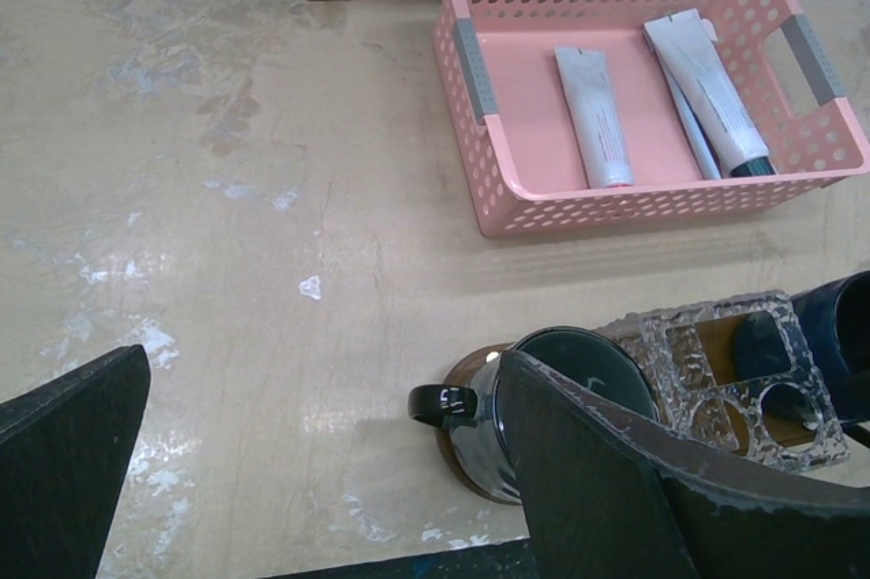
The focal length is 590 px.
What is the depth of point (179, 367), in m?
0.38
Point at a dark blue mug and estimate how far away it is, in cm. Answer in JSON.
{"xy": [859, 314], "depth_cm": 38.2}
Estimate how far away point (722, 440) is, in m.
0.31
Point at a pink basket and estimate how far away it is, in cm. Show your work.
Location: (533, 0)
Edge pixels: (447, 96), (827, 60)
Apparent size = √((827 − 447)² + (96 − 60)²) = 382 px
Real size ≈ 29.7 cm
Distance = focal length × real size ÷ apparent size = 590 × 29.7 ÷ 382 = 45.9 cm
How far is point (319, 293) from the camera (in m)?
0.41
